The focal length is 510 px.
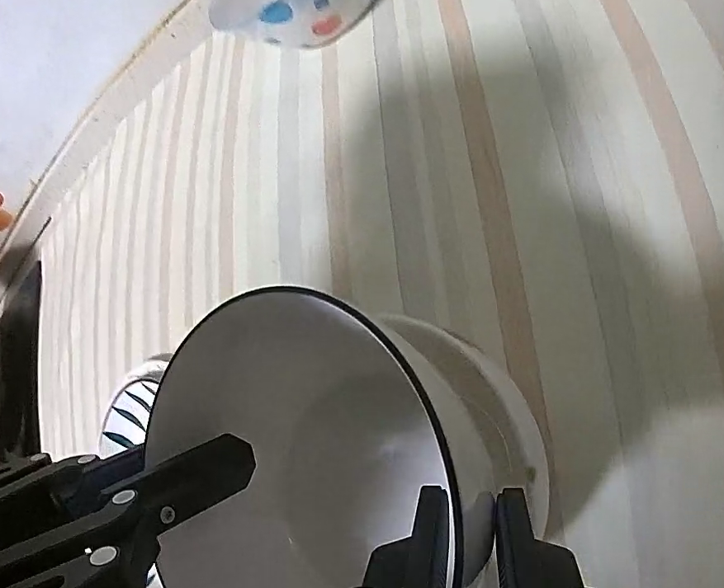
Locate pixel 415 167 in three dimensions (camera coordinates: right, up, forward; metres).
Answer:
(0.025, 0.063, 0.249)

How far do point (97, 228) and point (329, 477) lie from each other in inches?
18.22

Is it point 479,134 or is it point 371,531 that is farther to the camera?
point 479,134

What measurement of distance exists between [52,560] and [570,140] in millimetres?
234

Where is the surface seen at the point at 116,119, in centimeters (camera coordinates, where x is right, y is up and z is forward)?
(-28.7, 20.5, 51.8)

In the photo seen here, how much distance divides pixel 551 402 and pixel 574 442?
0.02m

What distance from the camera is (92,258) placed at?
50.4 cm

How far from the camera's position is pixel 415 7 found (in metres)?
0.28

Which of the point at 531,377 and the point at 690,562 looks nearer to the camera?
the point at 690,562

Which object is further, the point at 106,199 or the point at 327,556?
the point at 106,199

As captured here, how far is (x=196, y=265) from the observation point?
1.171ft

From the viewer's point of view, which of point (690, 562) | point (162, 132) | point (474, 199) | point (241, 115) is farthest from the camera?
point (162, 132)

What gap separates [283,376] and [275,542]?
60 mm

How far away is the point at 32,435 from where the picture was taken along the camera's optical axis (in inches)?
23.61

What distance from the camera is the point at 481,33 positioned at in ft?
0.79

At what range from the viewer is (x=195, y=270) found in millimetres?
356

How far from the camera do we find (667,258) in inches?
6.62

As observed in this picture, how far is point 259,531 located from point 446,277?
0.13m

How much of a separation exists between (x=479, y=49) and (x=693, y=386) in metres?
0.19

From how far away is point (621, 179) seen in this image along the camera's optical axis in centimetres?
18.5

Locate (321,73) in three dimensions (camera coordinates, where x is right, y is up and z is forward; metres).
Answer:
(-0.031, 0.143, 0.313)

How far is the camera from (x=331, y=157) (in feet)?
0.95

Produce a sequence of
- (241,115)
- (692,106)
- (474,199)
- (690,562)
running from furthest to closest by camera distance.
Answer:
(241,115)
(474,199)
(692,106)
(690,562)
